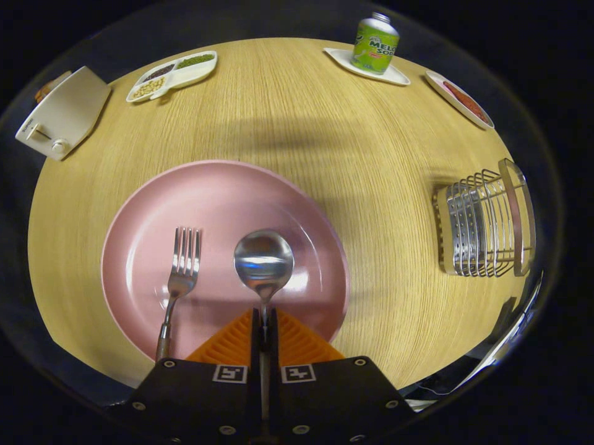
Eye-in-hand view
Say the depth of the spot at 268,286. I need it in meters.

The camera is 0.134 metres from the spot at 268,286.

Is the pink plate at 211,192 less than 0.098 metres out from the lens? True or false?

False.

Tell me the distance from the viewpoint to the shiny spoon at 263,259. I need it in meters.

About 0.135 metres from the camera.

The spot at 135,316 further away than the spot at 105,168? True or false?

False.

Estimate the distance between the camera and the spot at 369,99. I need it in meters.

0.214 metres, roughly.

